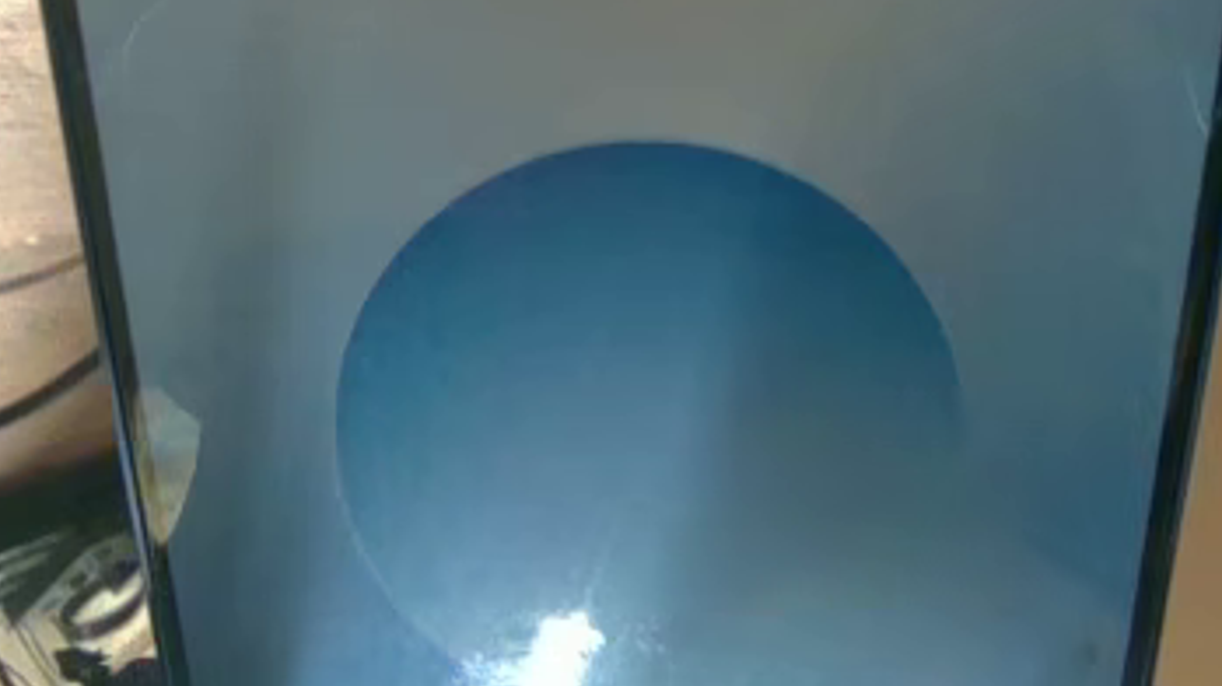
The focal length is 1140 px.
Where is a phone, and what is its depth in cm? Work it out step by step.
Pixel: (653, 57)
Opposite edges: (106, 343), (1206, 343)
Span in pixels = 1206 - 106 = 1100 px
True span ≈ 7.8 cm
Distance = focal length · true span / span in pixels = 1140 · 7.8 / 1100 = 8.1 cm
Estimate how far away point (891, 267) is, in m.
0.078
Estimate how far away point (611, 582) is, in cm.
8.7
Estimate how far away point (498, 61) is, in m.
0.074
